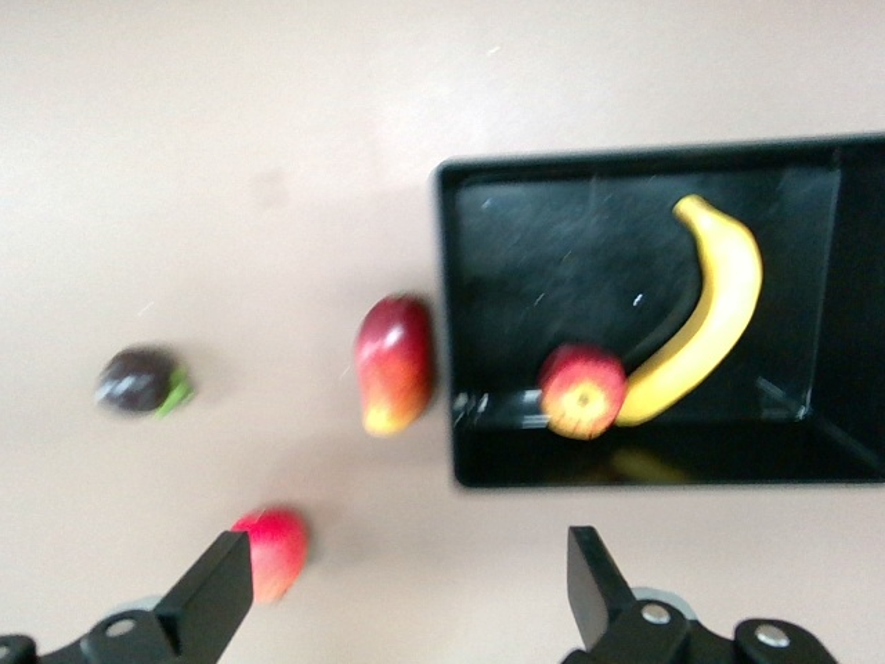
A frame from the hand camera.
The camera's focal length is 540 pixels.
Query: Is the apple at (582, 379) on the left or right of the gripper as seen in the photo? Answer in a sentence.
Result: The lateral correction needed for the apple at (582, 379) is to the right.
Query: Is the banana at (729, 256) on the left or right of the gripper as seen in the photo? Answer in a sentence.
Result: The lateral correction needed for the banana at (729, 256) is to the right.
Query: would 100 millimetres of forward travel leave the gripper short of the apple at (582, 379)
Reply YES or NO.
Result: YES
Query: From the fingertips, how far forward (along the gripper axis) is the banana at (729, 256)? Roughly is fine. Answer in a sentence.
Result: Looking down the gripper's axis, the fingertips are behind the banana at (729, 256) by 10 inches.
